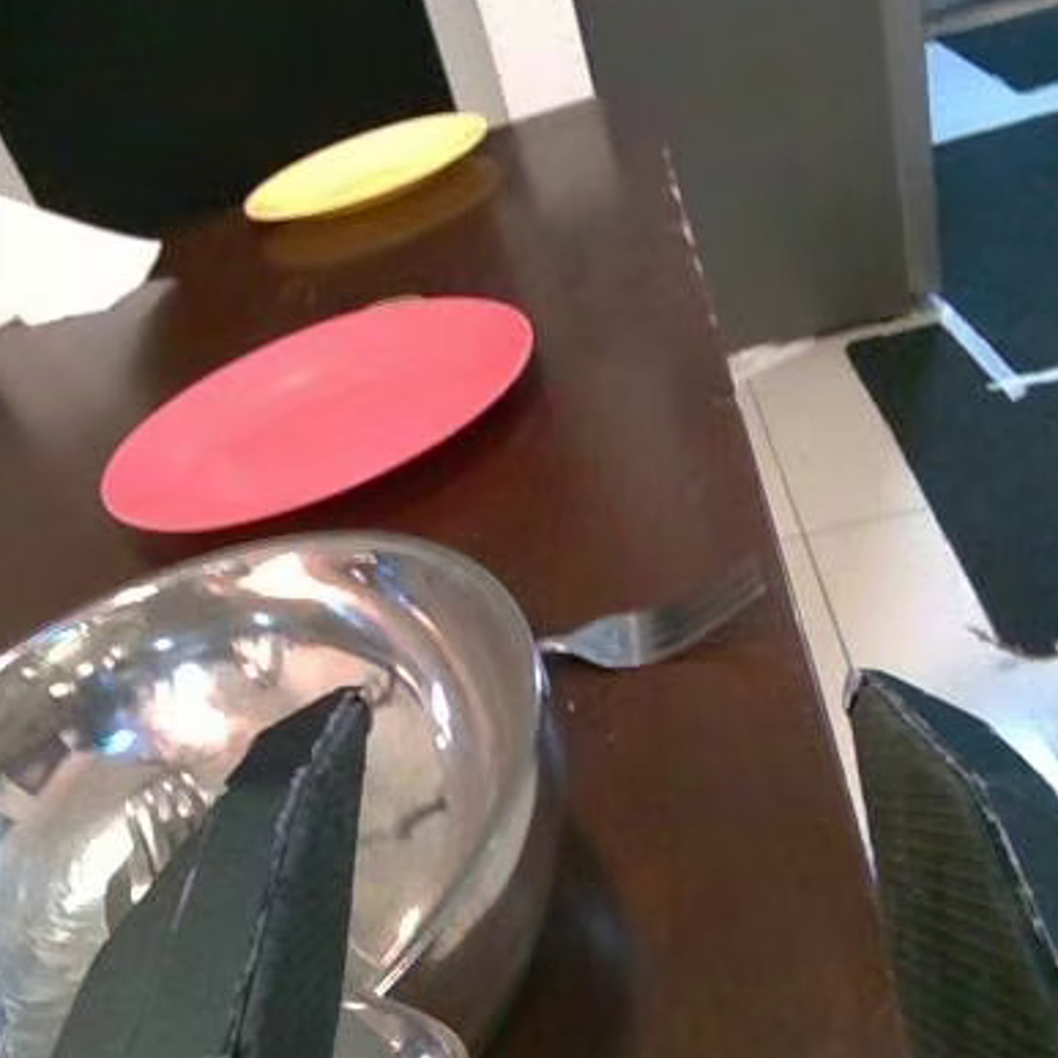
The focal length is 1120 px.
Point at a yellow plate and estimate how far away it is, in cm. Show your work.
Position in the image: (373, 165)
Endpoints: (249, 215), (485, 120)
Size in pixels = √((485 - 249)² + (215 - 120)²) = 254 px
Real size ≈ 20.6 cm
Distance from the camera = focal length × real size / size in pixels = 1120 × 20.6 / 254 = 90.8 cm
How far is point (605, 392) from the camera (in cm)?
46.0
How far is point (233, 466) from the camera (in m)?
0.518
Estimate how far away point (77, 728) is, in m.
0.264
